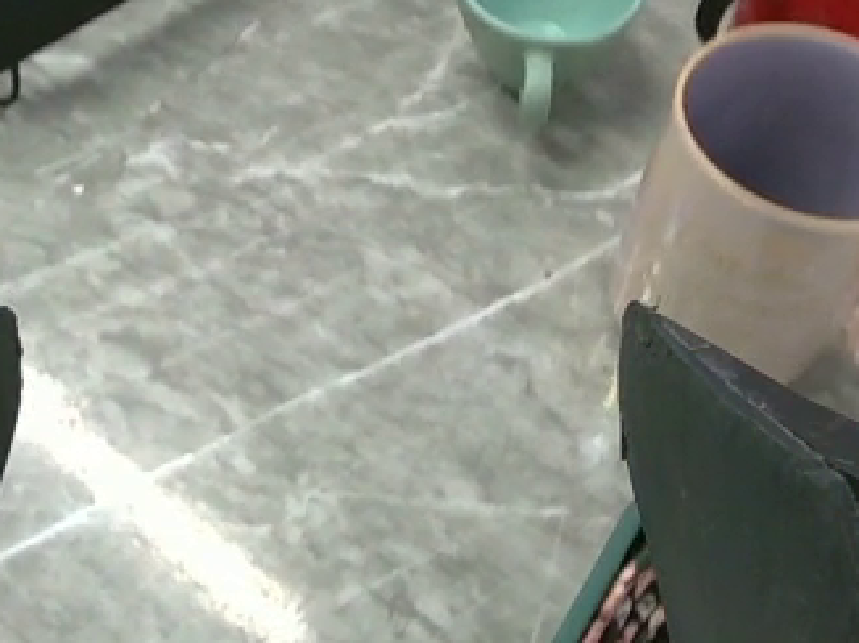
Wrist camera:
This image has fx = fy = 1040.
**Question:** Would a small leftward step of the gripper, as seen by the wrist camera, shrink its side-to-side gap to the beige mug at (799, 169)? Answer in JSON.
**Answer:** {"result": "no"}

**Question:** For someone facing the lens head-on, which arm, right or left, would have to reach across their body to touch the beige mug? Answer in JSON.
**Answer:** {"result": "right"}

